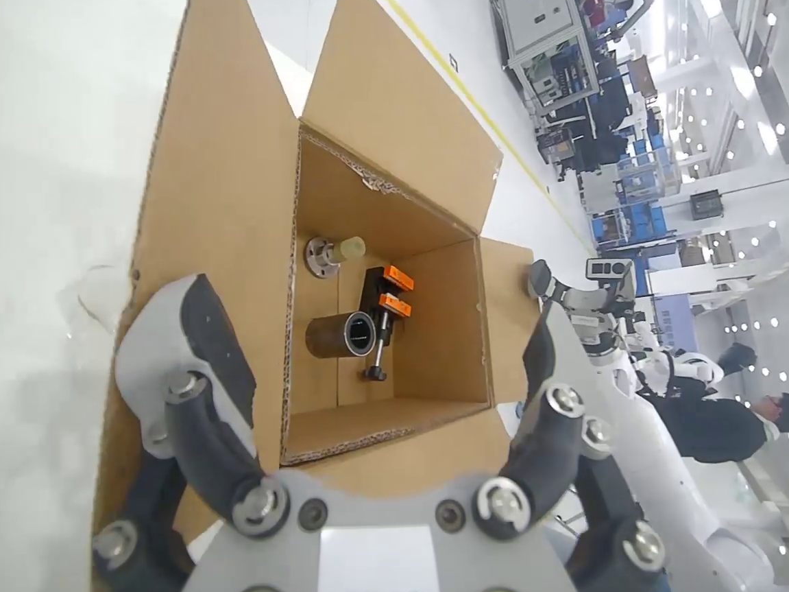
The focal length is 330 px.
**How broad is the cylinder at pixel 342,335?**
1.9 inches

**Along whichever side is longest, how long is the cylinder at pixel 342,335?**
3.3 inches

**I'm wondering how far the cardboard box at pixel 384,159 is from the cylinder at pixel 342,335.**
7.4 inches

